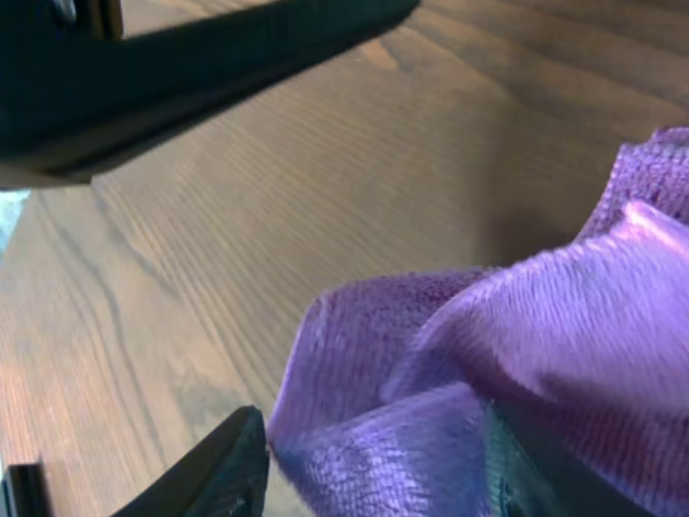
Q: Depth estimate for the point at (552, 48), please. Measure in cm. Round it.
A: 19
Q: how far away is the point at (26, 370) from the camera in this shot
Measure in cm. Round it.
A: 49
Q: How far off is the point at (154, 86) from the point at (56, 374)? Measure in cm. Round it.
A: 44
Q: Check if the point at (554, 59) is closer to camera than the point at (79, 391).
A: yes
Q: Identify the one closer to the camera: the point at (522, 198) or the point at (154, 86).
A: point at (154, 86)
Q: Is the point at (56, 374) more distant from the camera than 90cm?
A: no
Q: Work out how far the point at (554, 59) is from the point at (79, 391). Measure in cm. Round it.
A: 40
